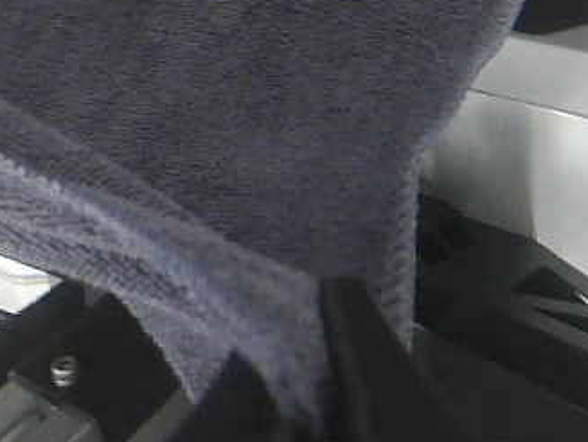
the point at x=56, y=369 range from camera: 0.301 metres
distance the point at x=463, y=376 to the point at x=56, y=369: 0.143 metres
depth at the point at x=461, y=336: 0.357 metres
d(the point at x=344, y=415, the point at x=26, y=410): 0.237 metres
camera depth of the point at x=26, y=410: 0.303 metres
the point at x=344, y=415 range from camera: 0.088 metres
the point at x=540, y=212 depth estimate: 0.467 metres
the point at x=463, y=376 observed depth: 0.336 metres
